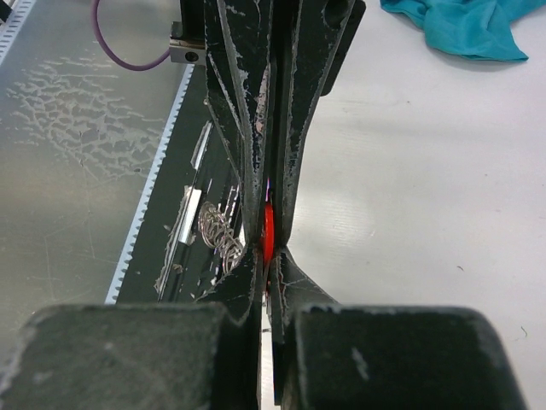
The z-distance from the camera to point (x=473, y=44) is 41.2 cm.
Between point (x=194, y=102) and point (x=507, y=206), the one more in the foreground is point (x=507, y=206).
Going straight from point (x=473, y=44) to point (x=507, y=206) covers 20.8 cm.
